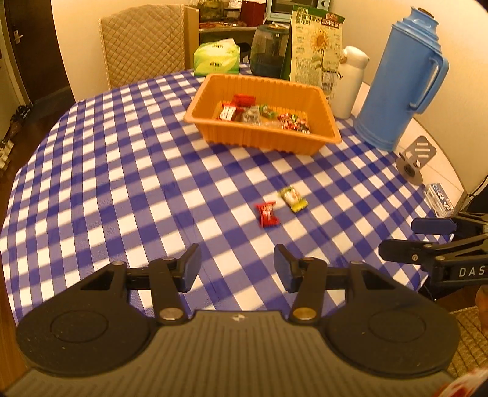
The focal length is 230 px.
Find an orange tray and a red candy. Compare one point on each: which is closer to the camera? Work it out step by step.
Orange tray: at (285, 97), depth ~ 49.3 cm
Red candy: at (268, 218), depth ~ 31.3 cm
Depths: 31.3 < 49.3
Closer to the camera: red candy
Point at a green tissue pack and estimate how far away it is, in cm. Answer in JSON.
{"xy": [217, 57], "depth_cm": 55.4}
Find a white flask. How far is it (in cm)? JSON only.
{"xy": [353, 63], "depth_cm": 40.1}
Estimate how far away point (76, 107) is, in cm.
49.5
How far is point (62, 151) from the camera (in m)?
0.386
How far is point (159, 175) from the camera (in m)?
0.362
